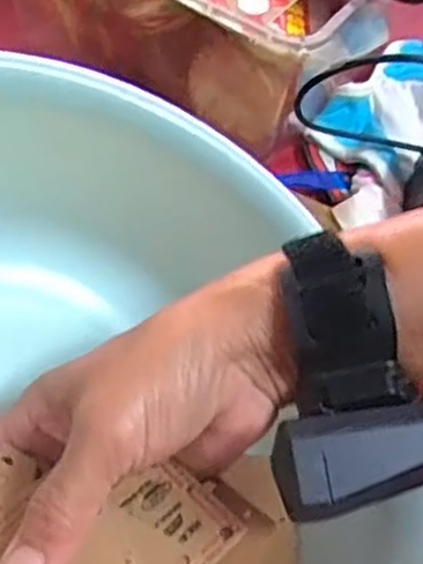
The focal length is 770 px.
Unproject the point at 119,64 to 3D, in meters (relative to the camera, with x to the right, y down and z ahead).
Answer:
(-0.075, -0.177, 0.628)

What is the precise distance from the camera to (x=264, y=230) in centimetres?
36.2

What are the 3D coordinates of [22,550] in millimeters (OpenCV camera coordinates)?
(-64, 91, 255)

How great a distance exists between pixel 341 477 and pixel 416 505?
0.078m

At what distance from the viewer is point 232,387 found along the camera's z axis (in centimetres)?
27.2

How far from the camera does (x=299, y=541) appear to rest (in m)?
0.339

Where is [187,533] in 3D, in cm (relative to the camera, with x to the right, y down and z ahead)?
(-0.9, 9.3, 28.1)

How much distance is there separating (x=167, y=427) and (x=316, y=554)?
0.114m

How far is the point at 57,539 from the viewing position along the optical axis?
0.252 meters

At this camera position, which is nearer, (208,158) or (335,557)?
(335,557)

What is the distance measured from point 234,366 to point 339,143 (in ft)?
1.287

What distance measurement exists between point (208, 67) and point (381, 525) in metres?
0.366

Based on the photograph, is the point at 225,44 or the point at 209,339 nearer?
the point at 209,339

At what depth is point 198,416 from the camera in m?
0.262

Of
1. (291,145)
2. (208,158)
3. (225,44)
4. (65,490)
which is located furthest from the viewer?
(291,145)

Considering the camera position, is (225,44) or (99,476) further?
(225,44)

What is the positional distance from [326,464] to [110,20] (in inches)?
17.57

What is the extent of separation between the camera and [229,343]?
266mm

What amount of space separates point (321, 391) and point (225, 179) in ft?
0.409

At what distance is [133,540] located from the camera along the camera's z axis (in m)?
0.276

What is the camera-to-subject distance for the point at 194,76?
0.576 metres

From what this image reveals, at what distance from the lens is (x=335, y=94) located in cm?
62.2

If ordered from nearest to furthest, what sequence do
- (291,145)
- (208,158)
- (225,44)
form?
(208,158)
(225,44)
(291,145)
